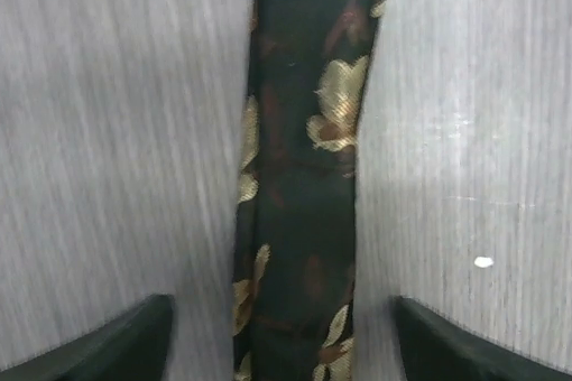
* **finger-to-fabric at [313, 28] gap:** 3 inches
